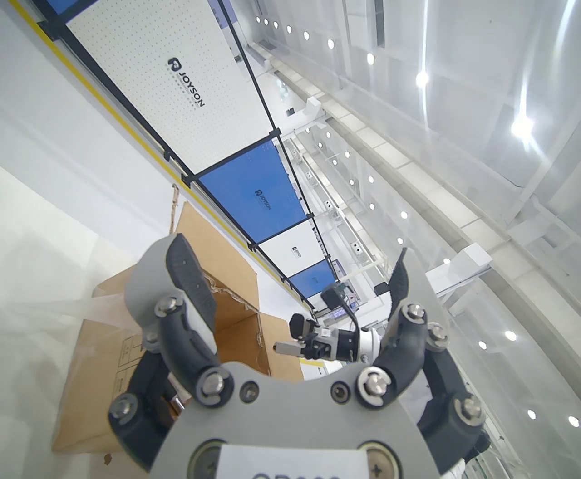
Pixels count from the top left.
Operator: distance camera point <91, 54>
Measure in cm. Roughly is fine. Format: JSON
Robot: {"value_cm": 143}
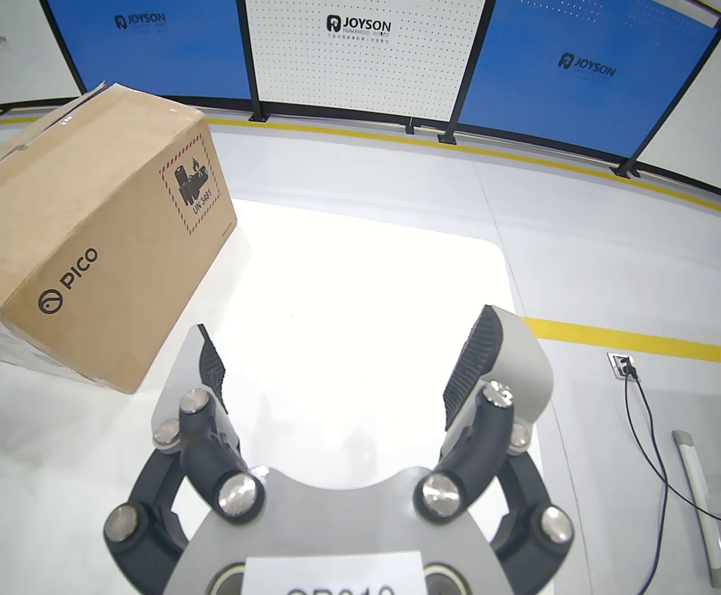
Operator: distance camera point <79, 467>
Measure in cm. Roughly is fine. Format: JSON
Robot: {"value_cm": 25}
